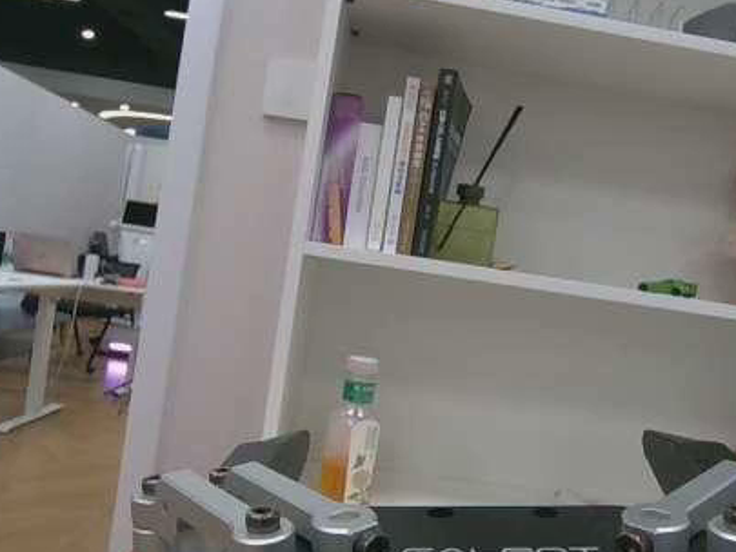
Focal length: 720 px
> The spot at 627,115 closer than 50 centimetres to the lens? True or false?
False
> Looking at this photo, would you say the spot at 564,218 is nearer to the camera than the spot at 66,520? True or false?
True
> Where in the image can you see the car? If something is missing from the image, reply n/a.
667,289
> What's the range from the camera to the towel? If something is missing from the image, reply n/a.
n/a
